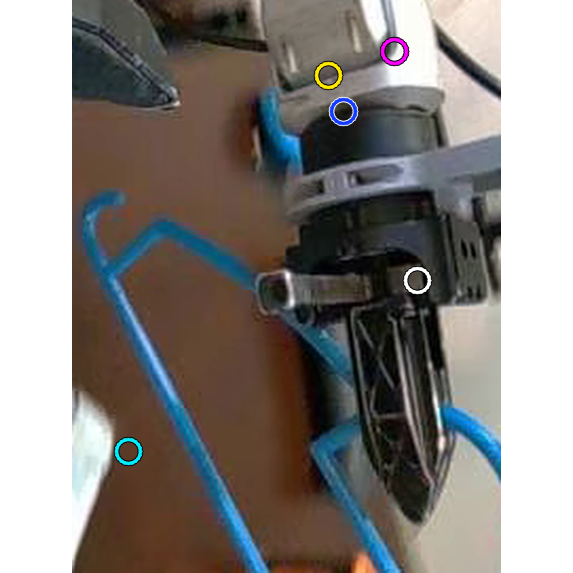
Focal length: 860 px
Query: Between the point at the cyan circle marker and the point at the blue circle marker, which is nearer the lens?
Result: the point at the blue circle marker
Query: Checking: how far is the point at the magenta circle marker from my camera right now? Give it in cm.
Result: 26.9 cm
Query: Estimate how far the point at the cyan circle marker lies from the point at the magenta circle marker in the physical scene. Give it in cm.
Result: 25.7 cm
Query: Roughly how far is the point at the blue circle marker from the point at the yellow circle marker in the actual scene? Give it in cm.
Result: 1.3 cm
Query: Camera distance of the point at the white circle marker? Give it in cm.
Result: 25.9 cm
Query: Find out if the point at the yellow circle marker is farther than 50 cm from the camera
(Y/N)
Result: N
